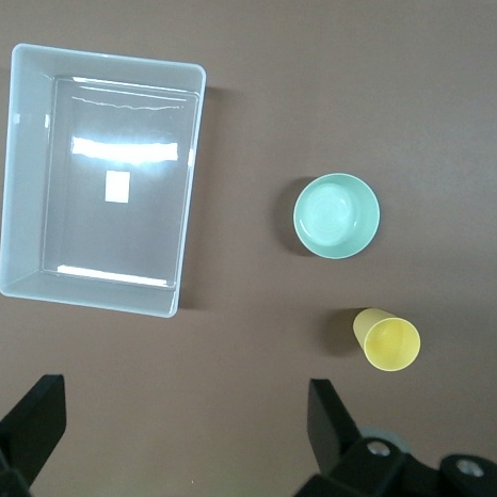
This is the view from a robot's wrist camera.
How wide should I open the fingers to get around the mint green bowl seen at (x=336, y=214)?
12.2 cm

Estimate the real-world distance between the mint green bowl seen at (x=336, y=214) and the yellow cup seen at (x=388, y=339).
20.1 cm

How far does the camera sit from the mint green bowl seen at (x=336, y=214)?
62.1 cm

